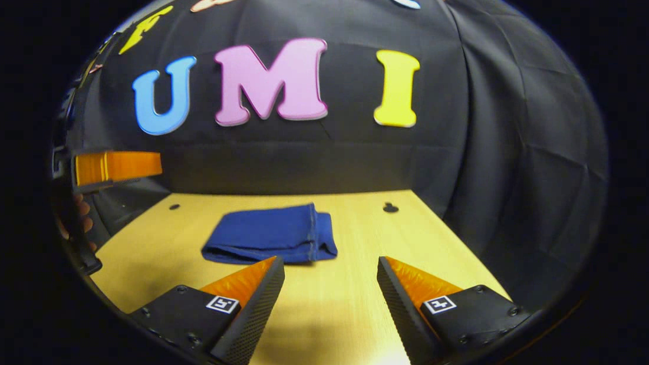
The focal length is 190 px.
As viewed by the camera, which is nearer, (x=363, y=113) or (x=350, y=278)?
(x=350, y=278)

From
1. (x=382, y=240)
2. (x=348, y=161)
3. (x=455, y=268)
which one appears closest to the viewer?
(x=455, y=268)

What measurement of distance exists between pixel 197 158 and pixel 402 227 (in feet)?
2.422

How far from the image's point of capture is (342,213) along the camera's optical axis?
57.8 centimetres

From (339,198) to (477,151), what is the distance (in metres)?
0.594

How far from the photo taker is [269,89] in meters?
0.488

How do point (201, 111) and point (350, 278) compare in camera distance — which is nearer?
point (350, 278)

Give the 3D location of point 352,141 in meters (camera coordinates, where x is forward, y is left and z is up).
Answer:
(0.588, -0.091, 0.148)

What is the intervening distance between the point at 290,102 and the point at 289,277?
0.521m

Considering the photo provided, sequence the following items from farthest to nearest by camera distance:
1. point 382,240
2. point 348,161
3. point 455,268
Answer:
point 348,161 → point 382,240 → point 455,268

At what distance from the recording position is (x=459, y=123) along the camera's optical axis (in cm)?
57.7

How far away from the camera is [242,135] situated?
1.809 feet

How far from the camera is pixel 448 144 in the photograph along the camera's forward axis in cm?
61.1

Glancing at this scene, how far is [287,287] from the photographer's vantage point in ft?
1.017

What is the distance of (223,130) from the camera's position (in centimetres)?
53.3

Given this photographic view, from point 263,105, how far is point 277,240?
1.421 feet

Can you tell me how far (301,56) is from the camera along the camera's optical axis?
0.451 metres

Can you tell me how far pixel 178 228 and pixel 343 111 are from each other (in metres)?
0.688

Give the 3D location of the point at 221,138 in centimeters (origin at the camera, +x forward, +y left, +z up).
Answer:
(54.9, 34.6, 16.5)

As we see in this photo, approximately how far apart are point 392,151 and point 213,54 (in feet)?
2.424

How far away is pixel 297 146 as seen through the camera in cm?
58.7

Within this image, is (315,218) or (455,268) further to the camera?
(315,218)

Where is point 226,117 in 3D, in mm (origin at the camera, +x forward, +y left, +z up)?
(511, 314, 234)
